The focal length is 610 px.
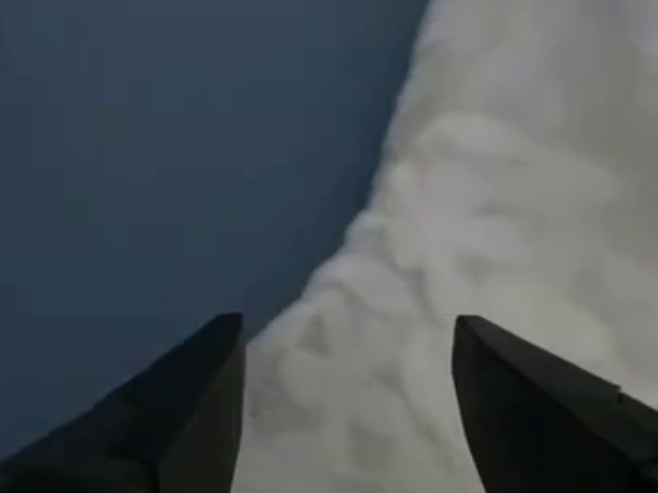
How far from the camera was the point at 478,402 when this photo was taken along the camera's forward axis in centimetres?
9.5

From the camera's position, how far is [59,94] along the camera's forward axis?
0.527 feet

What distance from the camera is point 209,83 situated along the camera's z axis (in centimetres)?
17.3

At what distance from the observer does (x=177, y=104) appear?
0.551ft

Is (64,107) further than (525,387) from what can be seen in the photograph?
Yes

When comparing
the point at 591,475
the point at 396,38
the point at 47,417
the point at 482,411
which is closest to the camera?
the point at 591,475

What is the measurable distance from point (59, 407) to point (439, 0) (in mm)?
170

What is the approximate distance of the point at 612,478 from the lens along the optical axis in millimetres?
63

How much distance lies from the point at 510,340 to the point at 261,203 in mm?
87

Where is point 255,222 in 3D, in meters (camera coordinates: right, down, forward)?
(-0.020, -0.007, 0.161)

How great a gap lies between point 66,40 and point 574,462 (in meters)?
0.163

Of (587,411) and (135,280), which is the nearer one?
(587,411)

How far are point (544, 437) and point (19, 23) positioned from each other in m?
0.168

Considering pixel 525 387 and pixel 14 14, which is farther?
pixel 14 14

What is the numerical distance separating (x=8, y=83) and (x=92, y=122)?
2.5 cm

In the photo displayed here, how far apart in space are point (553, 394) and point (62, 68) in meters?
0.150

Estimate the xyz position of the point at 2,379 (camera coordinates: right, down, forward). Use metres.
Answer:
(-0.074, 0.030, 0.135)

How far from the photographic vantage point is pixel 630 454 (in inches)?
2.45

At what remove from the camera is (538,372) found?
8.2cm

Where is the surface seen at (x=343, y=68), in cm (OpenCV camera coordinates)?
(0.4, -5.5, 18.6)

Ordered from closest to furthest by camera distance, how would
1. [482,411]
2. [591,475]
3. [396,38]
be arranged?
[591,475], [482,411], [396,38]

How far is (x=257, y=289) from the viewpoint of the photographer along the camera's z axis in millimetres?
154

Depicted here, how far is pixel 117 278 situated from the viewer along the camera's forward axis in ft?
0.479
